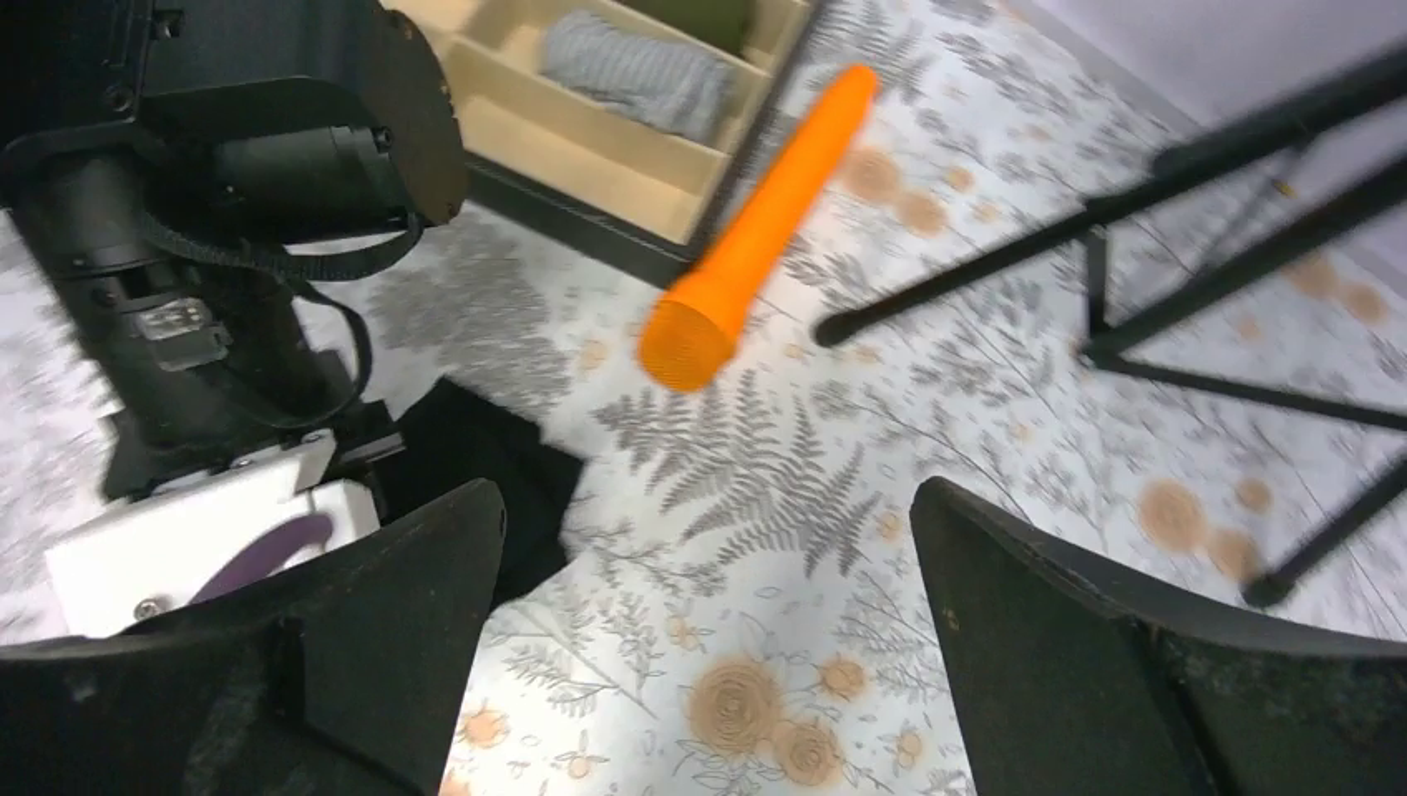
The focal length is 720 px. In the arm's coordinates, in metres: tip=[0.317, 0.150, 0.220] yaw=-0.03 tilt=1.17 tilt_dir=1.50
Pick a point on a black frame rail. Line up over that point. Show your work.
Black frame rail: at (1286, 125)
Spot straight below the gripper: (668, 570)
Gap right in the picture ≈ 0.177 m
Gap up in the picture ≈ 0.117 m
Picture right, in the arm's axes = (cos(yaw), sin(yaw)) = (cos(-0.03), sin(-0.03)) = (1.000, -0.030)
Picture up, in the arm's axes = (-sin(yaw), cos(yaw)) = (0.030, 1.000)
Move = gap right × picture right + gap up × picture up = 0.177 × (1.000, -0.030) + 0.117 × (0.030, 1.000) = (0.181, 0.112) m
Target = tip + move = (0.317, 0.150) + (0.181, 0.112) = (0.498, 0.262) m
Length of the move = √(0.181² + 0.112²) = 0.213 m
Already lined up (within 0.02 m)? 0.213 ≥ 0.02, so no
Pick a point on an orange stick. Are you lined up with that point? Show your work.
Orange stick: at (696, 322)
Spot straight below the gripper: (668, 570)
Gap right in the picture ≈ 0.010 m
Gap up in the picture ≈ 0.114 m
Picture right, in the arm's axes = (cos(yaw), sin(yaw)) = (cos(-0.03), sin(-0.03)) = (1.000, -0.030)
Picture up, in the arm's axes = (-sin(yaw), cos(yaw)) = (0.030, 1.000)
Move = gap right × picture right + gap up × picture up = 0.010 × (1.000, -0.030) + 0.114 × (0.030, 1.000) = (0.013, 0.114) m
Target = tip + move = (0.317, 0.150) + (0.013, 0.114) = (0.330, 0.264) m
Length of the move = √(0.013² + 0.114²) = 0.115 m
Lined up (within 0.02 m)? 0.115 ≥ 0.02, so no
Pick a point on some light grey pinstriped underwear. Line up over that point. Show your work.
Light grey pinstriped underwear: at (657, 82)
Spot straight below the gripper: (668, 570)
Gap right in the picture ≈ -0.012 m
Gap up in the picture ≈ 0.243 m
Picture right, in the arm's axes = (cos(yaw), sin(yaw)) = (cos(-0.03), sin(-0.03)) = (1.000, -0.030)
Picture up, in the arm's axes = (-sin(yaw), cos(yaw)) = (0.030, 1.000)
Move = gap right × picture right + gap up × picture up = -0.012 × (1.000, -0.030) + 0.243 × (0.030, 1.000) = (-0.005, 0.243) m
Target = tip + move = (0.317, 0.150) + (-0.005, 0.243) = (0.312, 0.393) m
Length of the move = √((-0.005)² + 0.243²) = 0.243 m
Already lined up (within 0.02 m)? 0.243 ≥ 0.02, so no
